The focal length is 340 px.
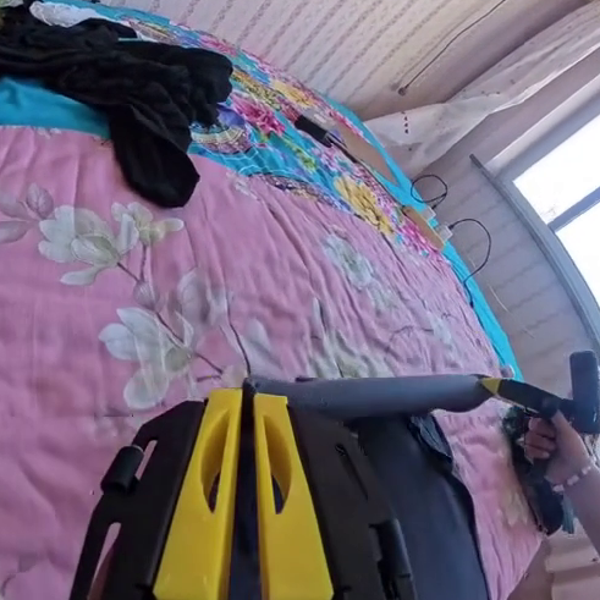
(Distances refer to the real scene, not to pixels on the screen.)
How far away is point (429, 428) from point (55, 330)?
20.71 inches

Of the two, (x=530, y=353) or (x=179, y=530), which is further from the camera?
(x=530, y=353)

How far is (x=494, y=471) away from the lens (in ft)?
2.10

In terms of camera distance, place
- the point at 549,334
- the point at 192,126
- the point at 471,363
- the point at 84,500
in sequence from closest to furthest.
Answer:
the point at 84,500 < the point at 192,126 < the point at 471,363 < the point at 549,334

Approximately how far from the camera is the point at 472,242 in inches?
80.17

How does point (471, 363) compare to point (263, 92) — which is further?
point (263, 92)

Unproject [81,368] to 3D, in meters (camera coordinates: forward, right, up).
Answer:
(0.249, -0.185, -0.050)

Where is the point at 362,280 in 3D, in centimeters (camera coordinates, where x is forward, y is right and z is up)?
(66.5, 11.9, 4.0)

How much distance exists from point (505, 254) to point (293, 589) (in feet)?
7.33

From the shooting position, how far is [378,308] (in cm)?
64.9

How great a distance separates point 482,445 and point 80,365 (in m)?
0.76

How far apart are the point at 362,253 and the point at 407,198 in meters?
0.83

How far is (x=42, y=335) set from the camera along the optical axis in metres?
0.24

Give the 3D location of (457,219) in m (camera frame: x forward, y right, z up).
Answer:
(2.118, 1.005, 0.551)

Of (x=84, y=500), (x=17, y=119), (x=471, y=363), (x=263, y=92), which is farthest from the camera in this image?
(x=263, y=92)

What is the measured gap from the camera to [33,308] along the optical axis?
0.25 m

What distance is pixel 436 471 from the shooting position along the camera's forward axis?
464 millimetres

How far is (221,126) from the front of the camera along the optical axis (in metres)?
0.72

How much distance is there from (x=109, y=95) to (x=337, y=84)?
1708 mm

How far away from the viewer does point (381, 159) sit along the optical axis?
62.58 inches

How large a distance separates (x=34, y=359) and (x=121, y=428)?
0.10m

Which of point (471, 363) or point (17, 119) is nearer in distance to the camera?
point (17, 119)

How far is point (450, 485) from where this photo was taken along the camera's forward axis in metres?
0.46
